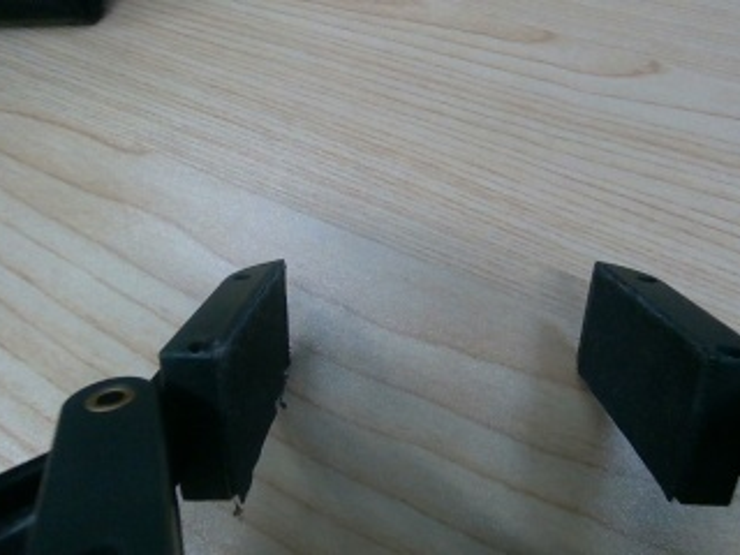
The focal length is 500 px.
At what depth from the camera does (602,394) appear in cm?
9.3

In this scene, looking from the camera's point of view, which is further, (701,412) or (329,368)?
(329,368)

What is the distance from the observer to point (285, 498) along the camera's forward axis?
0.094 metres

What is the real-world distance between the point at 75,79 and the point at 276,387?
0.408 ft

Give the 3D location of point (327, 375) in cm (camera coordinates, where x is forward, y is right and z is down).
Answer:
(10.6, -0.9, 2.1)

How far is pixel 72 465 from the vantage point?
50mm

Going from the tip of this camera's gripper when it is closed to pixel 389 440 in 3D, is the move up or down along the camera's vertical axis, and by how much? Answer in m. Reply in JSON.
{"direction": "down", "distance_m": 0.026}

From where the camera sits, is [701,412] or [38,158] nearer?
[701,412]

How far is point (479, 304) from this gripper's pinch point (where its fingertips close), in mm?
12

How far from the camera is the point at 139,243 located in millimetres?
123

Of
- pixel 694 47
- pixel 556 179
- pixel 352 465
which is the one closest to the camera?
pixel 352 465

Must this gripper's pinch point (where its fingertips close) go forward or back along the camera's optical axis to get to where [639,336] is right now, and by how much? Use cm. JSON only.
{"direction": "back", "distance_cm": 3.6}

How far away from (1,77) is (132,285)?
0.305 feet

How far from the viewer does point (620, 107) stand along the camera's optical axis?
14.0cm

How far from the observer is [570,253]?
0.118 metres

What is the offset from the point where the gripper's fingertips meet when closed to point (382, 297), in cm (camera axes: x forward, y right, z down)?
(0.2, -0.9, -0.2)

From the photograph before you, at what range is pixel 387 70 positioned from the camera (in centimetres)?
15.1

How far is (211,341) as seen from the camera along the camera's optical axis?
0.063m

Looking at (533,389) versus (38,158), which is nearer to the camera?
(533,389)

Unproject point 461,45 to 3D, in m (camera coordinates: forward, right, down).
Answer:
(0.156, 0.029, -0.073)

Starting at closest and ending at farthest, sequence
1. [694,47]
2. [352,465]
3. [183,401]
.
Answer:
[183,401]
[352,465]
[694,47]

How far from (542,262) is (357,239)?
0.044 meters

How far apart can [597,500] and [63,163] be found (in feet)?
0.497

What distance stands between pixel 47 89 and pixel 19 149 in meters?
0.024

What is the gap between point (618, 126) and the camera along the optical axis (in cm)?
13.7

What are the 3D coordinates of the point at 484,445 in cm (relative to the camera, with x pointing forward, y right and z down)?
(9.8, 2.2, 3.3)

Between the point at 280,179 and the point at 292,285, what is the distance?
3.2 cm
